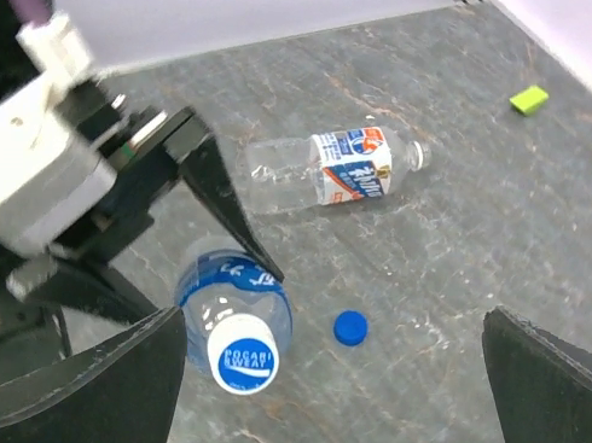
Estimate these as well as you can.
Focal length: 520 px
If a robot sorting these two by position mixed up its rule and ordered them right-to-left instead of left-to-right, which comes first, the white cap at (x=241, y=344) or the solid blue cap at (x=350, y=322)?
the solid blue cap
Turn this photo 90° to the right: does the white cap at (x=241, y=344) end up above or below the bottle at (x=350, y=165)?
above
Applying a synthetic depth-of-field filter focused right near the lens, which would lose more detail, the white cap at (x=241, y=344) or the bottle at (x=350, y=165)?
the bottle
